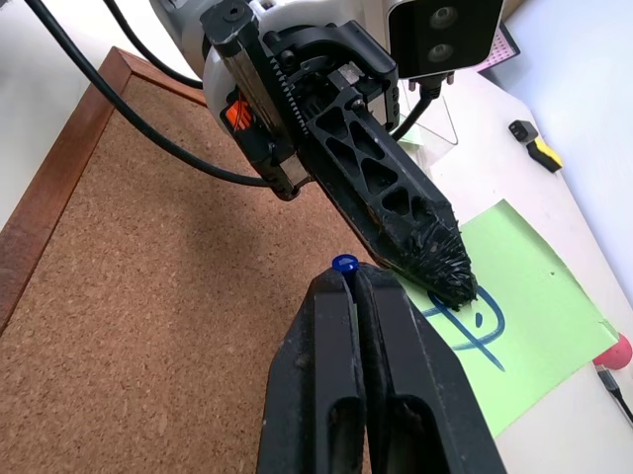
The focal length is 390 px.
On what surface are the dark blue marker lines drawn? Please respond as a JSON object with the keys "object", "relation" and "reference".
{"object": "dark blue marker lines", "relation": "on", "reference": "green paper"}
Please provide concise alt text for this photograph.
Two black robotic grippers work above a framed board beside a sheet of green paper on a white table.
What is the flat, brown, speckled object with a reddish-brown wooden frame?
It is a cork board.
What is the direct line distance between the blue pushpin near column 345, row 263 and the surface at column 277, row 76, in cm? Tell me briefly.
Straight line: 6.1 centimeters.
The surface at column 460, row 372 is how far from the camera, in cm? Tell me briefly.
Close to 6.4 centimeters.
